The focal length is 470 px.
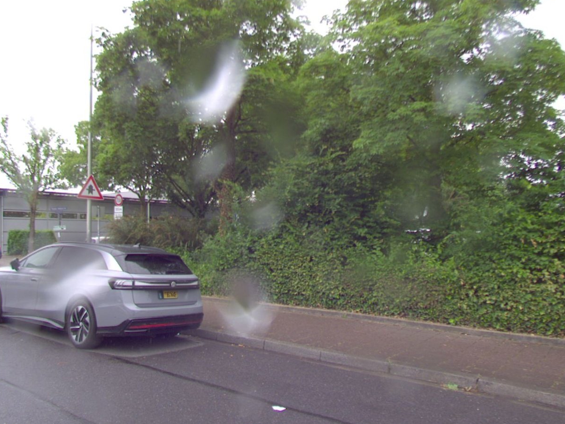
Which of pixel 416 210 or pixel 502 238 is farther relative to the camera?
pixel 416 210

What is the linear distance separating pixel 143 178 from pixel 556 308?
16.9 metres

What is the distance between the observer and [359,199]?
9845 mm

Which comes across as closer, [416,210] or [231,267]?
[416,210]

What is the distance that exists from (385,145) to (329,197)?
163 cm

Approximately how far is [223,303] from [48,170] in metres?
23.6

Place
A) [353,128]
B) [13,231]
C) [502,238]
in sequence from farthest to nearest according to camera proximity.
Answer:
[13,231] > [353,128] > [502,238]

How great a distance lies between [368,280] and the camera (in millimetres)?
8708

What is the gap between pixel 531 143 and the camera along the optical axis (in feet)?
25.6

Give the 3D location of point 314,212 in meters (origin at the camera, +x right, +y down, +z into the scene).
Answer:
(0.65, 0.02, 9.92)

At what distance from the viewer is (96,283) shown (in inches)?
255

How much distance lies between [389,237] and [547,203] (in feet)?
9.55

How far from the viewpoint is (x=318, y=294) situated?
9.29 meters

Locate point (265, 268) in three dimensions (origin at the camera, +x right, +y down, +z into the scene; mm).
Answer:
(-380, 1174, 9995)

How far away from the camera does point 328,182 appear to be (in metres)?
9.73

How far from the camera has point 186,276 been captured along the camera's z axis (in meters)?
6.97

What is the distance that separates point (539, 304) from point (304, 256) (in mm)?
4091

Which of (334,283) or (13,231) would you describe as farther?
(13,231)

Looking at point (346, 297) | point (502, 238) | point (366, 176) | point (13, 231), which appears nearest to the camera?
point (502, 238)

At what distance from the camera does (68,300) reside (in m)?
6.77

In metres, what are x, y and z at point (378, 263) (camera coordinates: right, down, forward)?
(1.74, 0.91, 8.75)

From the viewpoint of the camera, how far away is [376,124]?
29.1 ft

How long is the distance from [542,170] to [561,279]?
2.09 metres
